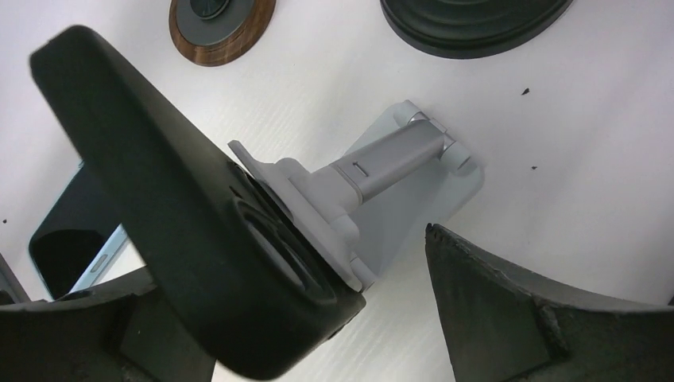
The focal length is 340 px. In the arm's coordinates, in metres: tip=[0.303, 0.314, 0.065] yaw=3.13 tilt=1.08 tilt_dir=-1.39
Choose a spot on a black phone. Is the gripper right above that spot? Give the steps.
Black phone: pixel (175, 200)
Going straight down, the gripper lands at: (331, 230)
Error right in the picture ≈ 0.014 m, ignoring height (the point only appears left of the landing spot because of the viewpoint)
Error up in the picture ≈ -0.001 m
Picture right, in the arm's axes = (cos(yaw), sin(yaw)) = (cos(3.13), sin(3.13)) = (-1.000, 0.012)
Picture up, in the arm's axes = (-sin(yaw), cos(yaw)) = (-0.012, -1.000)
Move = error right × picture right + error up × picture up = 0.014 × (-1.000, 0.012) + (-0.001) × (-0.012, -1.000) = (-0.014, 0.001) m
New position = tip + move = (0.303, 0.314) + (-0.014, 0.001) = (0.289, 0.315) m
Length of the move = √((-0.014)² + 0.001²) = 0.014 m
Lined up (within 0.02 m)? 0.014 < 0.02, so yes
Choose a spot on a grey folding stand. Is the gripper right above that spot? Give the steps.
Grey folding stand: pixel (398, 159)
Going straight down, the gripper lands at: (331, 230)
Error right in the picture ≈ 0.029 m
Error up in the picture ≈ 0.031 m
Picture right, in the arm's axes = (cos(yaw), sin(yaw)) = (cos(3.13), sin(3.13)) = (-1.000, 0.012)
Picture up, in the arm's axes = (-sin(yaw), cos(yaw)) = (-0.012, -1.000)
Move = error right × picture right + error up × picture up = 0.029 × (-1.000, 0.012) + 0.031 × (-0.012, -1.000) = (-0.029, -0.031) m
New position = tip + move = (0.303, 0.314) + (-0.029, -0.031) = (0.274, 0.283) m
Length of the move = √((-0.029)² + (-0.031)²) = 0.042 m
Lined up (within 0.02 m)? 0.042 ≥ 0.02, so no
